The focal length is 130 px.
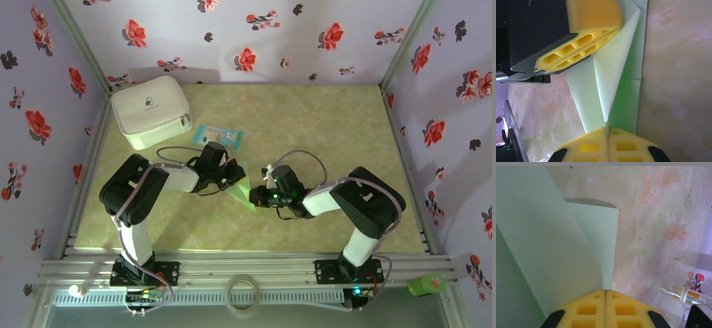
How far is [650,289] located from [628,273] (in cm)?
7.8

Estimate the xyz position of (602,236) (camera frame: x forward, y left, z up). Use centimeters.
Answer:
(9.0, 0.1, 0.7)

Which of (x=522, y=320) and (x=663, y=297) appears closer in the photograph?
(x=522, y=320)

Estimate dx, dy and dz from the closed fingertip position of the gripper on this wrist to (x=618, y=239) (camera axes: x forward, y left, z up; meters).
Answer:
(0.011, -0.011, 0.036)

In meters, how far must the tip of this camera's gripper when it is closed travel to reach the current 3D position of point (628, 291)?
0.05

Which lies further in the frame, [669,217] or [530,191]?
[669,217]

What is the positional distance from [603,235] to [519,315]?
6.3 cm

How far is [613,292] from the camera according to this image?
0.09m

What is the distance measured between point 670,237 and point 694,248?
273 mm

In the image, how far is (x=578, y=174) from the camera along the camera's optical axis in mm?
69

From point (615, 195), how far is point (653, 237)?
0.282ft

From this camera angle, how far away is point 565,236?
0.223ft

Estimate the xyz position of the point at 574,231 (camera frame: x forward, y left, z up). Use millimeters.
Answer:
(71, 16, 8)

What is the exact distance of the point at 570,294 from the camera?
3.00 inches

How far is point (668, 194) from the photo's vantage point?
16.3cm

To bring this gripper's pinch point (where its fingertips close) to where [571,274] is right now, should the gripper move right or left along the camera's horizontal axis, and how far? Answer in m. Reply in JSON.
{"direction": "left", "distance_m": 0.019}

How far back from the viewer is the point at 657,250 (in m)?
0.17

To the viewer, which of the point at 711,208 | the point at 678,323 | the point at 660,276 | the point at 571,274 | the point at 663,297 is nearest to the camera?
the point at 571,274

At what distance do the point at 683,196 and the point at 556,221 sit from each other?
226 mm

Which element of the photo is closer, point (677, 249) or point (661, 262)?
point (661, 262)

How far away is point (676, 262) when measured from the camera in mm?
268

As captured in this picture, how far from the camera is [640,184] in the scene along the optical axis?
4.46 inches

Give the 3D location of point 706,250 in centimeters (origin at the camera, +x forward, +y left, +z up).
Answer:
(55.2, -43.0, -1.5)

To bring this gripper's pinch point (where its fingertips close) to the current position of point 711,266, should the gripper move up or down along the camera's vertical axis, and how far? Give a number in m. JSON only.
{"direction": "down", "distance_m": 0.050}

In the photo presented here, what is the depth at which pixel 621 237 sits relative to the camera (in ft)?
0.36

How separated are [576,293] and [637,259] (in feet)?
0.26

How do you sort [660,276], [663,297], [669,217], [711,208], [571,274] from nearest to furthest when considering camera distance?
1. [571,274]
2. [669,217]
3. [660,276]
4. [663,297]
5. [711,208]
